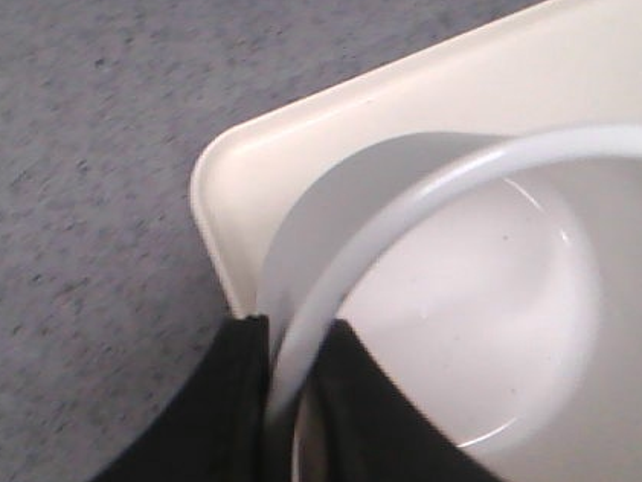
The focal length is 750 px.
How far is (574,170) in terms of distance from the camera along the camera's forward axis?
0.167 m

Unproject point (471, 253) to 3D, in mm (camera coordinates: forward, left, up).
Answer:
(193, -38, -3)

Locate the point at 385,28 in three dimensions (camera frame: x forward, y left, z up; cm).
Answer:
(41.1, -3.6, 11.8)

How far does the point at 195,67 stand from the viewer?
0.400 meters

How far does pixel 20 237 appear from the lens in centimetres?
36.7

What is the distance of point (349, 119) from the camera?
0.389m

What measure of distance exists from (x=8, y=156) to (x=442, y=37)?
0.241 meters

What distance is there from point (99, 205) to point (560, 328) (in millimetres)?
253

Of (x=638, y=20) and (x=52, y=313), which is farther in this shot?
(x=638, y=20)

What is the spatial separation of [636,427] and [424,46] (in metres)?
0.278

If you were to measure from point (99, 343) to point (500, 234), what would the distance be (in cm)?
22.6

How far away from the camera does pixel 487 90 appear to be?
0.396 m

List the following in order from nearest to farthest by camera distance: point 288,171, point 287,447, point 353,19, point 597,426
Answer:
point 287,447 < point 597,426 < point 288,171 < point 353,19

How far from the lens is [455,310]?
0.195 m

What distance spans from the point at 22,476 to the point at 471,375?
22.9cm

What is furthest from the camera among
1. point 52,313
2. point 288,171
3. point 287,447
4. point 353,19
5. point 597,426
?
point 353,19

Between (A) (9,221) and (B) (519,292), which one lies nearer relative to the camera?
(B) (519,292)

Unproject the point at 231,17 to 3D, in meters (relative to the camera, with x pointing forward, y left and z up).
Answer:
(0.411, 0.050, 0.125)

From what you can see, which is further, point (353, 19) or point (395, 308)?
point (353, 19)

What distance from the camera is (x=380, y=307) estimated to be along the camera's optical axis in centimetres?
19.6

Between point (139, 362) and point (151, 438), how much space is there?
27.8 centimetres

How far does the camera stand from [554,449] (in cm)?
18.4

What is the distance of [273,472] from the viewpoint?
0.354 feet
